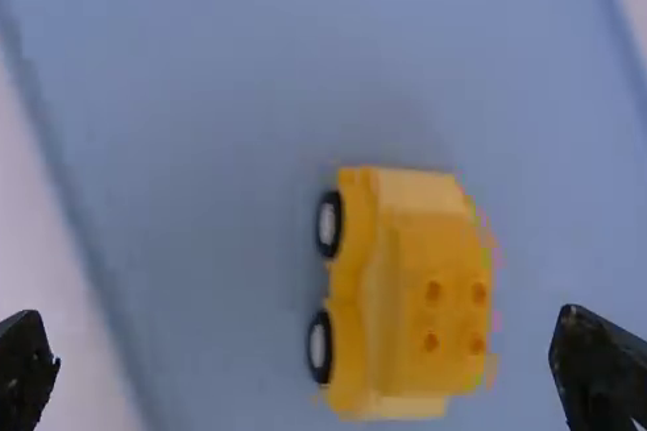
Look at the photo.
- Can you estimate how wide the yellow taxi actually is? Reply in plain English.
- The breadth of the yellow taxi is about 5.9 cm.
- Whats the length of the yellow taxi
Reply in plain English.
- In the real world, the longest dimension of the yellow taxi is about 9.0 cm.
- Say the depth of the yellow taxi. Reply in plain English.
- The yellow taxi has a depth from the camera of 17.0 cm.
